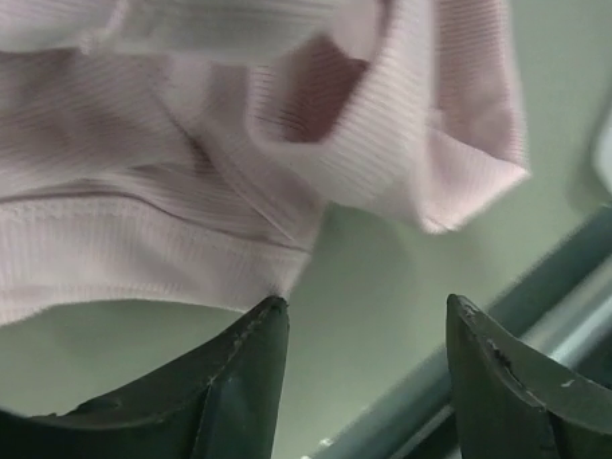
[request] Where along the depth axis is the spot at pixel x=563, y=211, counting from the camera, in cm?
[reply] 19.9 cm.
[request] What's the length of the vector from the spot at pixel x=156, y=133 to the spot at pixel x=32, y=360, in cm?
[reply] 6.8 cm.
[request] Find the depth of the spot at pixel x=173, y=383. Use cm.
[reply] 8.8 cm.
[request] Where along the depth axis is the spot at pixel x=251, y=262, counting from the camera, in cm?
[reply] 14.3 cm.
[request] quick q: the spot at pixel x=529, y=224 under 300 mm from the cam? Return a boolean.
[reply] True
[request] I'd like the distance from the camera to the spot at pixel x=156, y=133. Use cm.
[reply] 12.9 cm.
